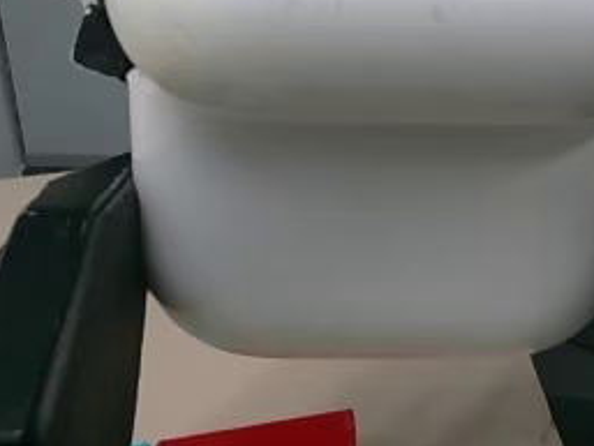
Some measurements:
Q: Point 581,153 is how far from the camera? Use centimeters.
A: Around 8 centimeters
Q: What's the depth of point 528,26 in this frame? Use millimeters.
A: Around 69 millimeters
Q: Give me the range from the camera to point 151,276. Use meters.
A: Around 0.09 meters
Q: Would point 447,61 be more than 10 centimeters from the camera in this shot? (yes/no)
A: No
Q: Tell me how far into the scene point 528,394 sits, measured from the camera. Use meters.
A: Around 0.38 meters
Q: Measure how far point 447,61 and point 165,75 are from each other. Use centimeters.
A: Around 2 centimeters
